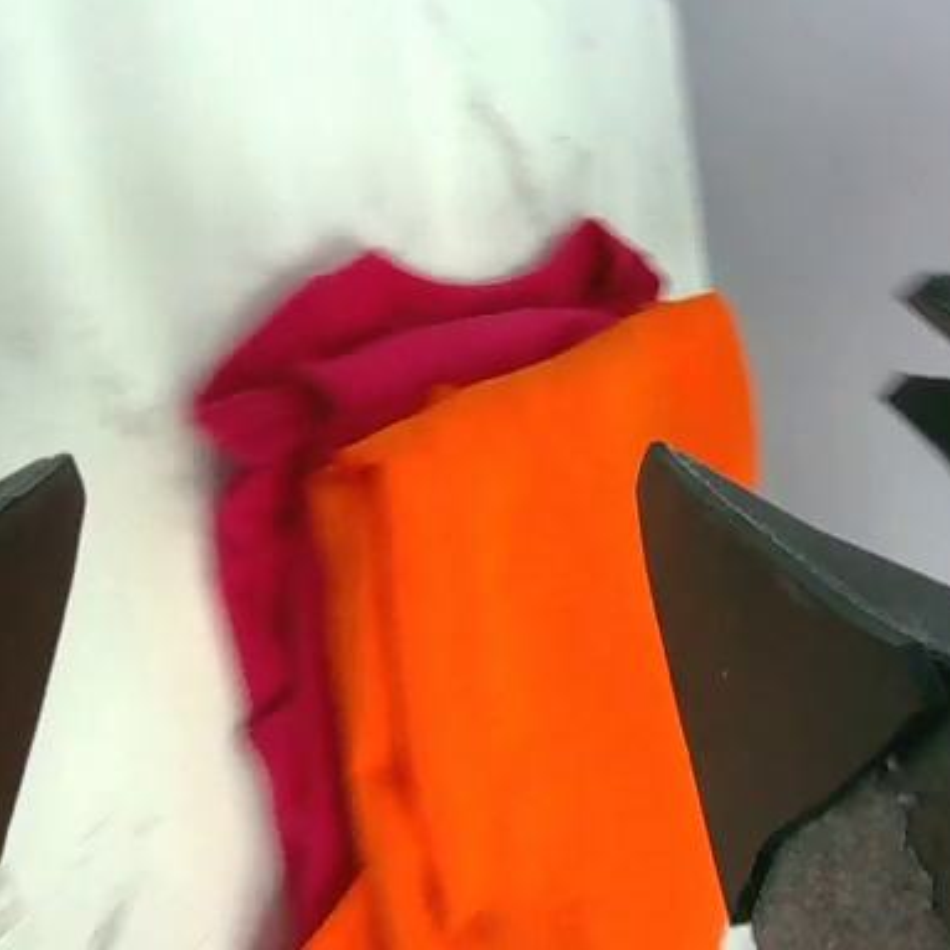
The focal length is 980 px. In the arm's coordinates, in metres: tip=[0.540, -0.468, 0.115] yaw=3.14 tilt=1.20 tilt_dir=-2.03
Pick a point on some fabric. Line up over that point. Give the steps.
Fabric: at (519, 777)
Spot straight below the gripper: (64, 479)
Error right in the picture ≈ 0.107 m
Error up in the picture ≈ -0.077 m
Picture right, in the arm's axes = (cos(yaw), sin(yaw)) = (cos(3.14), sin(3.14)) = (-1.000, 0.002)
Picture up, in the arm's axes = (-sin(yaw), cos(yaw)) = (-0.002, -1.000)
Move = error right · picture right + error up · picture up = 0.107 · (-1.000, 0.002) + (-0.077) · (-0.002, -1.000) = (-0.107, 0.077) m
New position = tip + move = (0.540, -0.468) + (-0.107, 0.077) = (0.433, -0.391) m
Distance to move = √((-0.107)² + 0.077²) = 0.132 m
Lined up before moving (within 0.02 m)? 0.132 ≥ 0.02, so no
